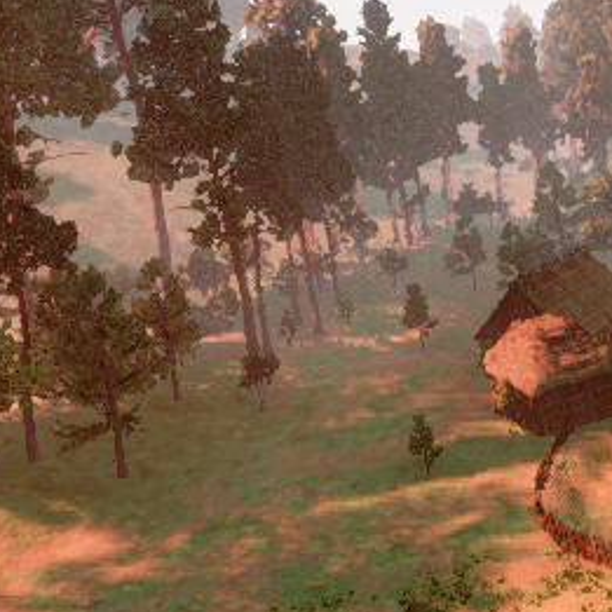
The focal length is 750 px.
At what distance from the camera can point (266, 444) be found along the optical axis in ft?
186

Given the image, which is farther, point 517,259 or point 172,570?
point 517,259

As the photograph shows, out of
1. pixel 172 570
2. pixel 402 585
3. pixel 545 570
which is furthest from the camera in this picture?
pixel 172 570

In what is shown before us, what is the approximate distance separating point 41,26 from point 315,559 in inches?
1853

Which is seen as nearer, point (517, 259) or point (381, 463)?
point (381, 463)

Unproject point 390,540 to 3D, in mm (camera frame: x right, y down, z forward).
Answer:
(4531, 11651, 41030)

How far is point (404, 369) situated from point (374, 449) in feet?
46.5

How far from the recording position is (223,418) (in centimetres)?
6019

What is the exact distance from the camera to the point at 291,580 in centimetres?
3964

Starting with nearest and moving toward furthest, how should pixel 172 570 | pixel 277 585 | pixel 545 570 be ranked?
pixel 545 570 → pixel 277 585 → pixel 172 570

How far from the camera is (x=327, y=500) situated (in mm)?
46629

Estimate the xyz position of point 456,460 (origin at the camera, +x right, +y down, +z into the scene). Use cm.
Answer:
(944, 915, 4807)

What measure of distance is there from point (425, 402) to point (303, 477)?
12.3m

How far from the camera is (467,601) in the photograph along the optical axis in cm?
3431

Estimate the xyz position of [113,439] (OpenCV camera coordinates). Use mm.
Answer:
(-13631, 9077, 57793)

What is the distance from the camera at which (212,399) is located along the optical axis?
62.8m

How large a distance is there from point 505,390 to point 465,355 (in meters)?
13.9

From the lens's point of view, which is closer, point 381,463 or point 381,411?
point 381,463

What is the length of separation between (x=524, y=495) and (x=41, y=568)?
26.3 m

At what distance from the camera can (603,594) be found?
31.0 meters

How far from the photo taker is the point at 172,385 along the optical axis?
214ft

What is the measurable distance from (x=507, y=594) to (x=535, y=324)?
834 inches

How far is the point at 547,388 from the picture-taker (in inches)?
1909
